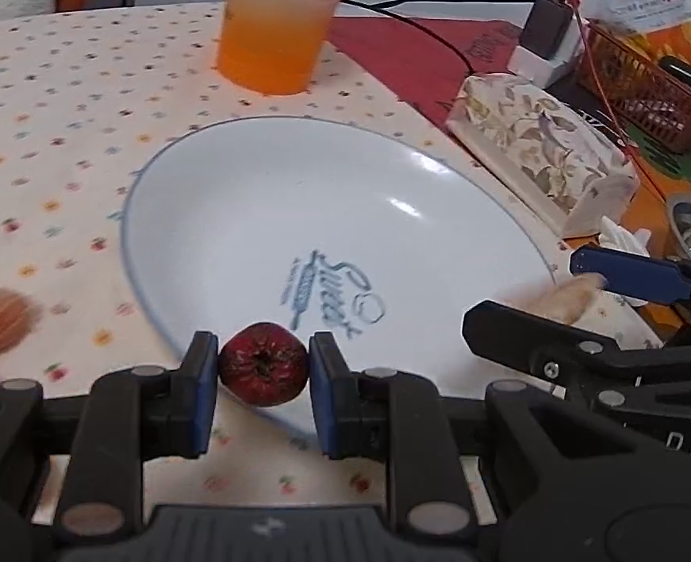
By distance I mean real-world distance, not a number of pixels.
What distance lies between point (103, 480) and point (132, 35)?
0.443 m

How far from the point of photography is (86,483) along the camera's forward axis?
0.221 feet

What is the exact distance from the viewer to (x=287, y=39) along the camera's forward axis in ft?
1.277

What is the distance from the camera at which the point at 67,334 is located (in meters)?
0.222

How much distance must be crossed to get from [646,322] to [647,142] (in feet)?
1.250

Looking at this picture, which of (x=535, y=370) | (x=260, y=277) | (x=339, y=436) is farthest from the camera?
(x=260, y=277)

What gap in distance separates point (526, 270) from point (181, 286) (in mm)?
172

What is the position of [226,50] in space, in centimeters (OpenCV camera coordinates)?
(-8.6, -16.9, 40.5)

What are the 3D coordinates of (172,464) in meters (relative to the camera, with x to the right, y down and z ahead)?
(-0.060, 0.068, 0.201)

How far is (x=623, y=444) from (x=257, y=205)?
247 millimetres

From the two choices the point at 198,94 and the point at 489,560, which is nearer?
the point at 489,560

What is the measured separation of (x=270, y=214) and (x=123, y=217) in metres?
0.094

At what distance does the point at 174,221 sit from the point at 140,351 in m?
0.063

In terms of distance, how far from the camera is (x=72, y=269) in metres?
0.245

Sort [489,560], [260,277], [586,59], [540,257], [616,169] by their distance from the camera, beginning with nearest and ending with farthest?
1. [489,560]
2. [260,277]
3. [540,257]
4. [616,169]
5. [586,59]

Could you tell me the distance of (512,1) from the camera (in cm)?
85.3

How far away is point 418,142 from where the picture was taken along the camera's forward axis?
42.1cm

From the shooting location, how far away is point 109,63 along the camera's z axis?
0.381 m

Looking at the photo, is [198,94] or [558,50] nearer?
[198,94]

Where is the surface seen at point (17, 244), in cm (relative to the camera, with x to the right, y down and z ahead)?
(-15.0, -1.4, 24.3)

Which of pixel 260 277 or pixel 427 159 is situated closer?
pixel 260 277

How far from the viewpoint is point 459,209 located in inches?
12.83

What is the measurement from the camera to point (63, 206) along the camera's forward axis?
0.270 metres
